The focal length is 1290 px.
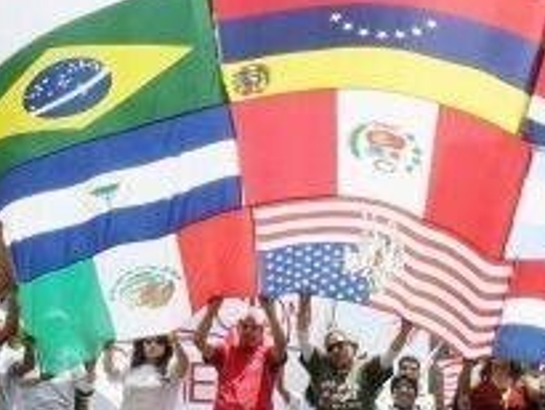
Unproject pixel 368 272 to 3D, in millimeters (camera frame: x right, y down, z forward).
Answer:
(787, 555, 10628)

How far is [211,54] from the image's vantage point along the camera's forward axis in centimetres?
835

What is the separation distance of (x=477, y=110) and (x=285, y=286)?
8.94 feet

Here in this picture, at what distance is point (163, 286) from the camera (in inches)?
395

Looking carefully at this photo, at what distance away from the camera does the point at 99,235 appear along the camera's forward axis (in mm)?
9168

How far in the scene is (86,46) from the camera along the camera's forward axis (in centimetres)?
756

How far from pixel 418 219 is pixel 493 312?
95 cm

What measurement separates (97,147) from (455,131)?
2552mm

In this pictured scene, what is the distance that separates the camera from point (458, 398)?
1076 cm

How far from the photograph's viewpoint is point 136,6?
7.50 metres

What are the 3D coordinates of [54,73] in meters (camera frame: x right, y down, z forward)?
(-1.29, -0.78, 7.60)

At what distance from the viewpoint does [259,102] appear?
9051 mm

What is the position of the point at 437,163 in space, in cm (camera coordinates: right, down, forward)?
(123, -31, 958)

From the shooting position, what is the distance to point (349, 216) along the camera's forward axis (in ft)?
34.9

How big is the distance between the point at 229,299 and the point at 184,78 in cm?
409

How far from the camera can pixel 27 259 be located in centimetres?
869

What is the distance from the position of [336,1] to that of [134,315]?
3.09 meters
